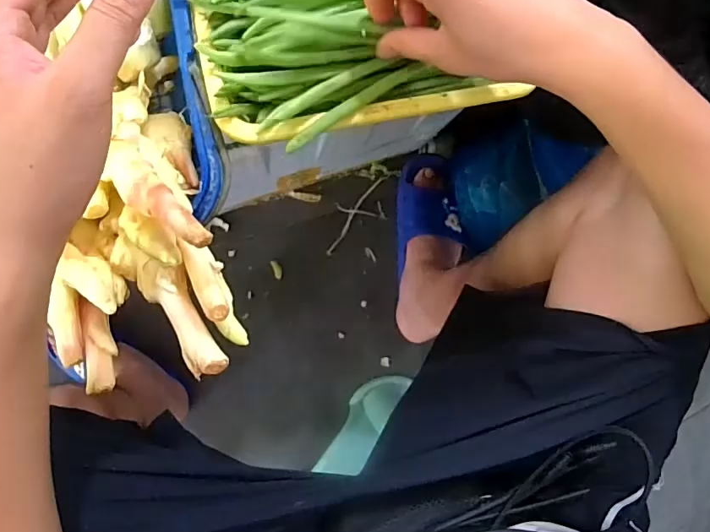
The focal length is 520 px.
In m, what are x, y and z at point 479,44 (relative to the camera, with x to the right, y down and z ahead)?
(0.066, -0.121, 0.258)

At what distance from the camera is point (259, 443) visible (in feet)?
2.65

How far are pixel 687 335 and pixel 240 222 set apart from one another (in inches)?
25.12

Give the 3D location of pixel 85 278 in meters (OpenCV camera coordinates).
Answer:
(-0.150, 0.007, 0.263)

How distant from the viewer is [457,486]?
0.39 meters

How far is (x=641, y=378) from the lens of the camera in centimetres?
35.6

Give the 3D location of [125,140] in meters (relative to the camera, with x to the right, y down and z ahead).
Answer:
(-0.143, -0.078, 0.293)

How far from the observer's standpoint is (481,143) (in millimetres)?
748

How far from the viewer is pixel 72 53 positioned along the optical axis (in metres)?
0.14

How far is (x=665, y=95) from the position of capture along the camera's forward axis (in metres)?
0.23

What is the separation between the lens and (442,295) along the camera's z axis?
68.1 centimetres

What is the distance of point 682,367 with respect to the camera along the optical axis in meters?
0.36

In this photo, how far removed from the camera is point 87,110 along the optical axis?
154mm
